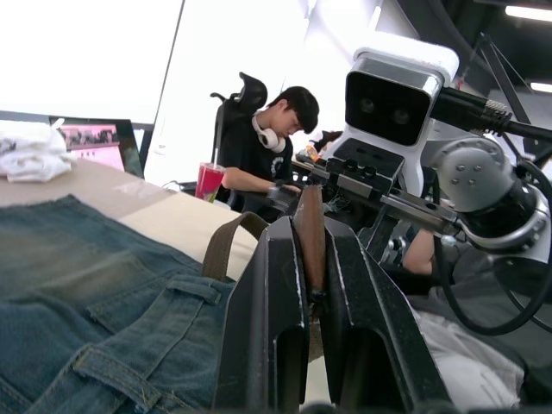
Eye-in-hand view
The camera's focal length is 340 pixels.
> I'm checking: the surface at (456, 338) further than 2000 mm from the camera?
nope
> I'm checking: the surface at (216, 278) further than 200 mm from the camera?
yep
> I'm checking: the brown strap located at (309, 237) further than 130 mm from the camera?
nope
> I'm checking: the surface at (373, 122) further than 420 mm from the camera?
nope
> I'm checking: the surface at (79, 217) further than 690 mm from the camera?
nope
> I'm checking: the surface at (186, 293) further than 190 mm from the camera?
yep
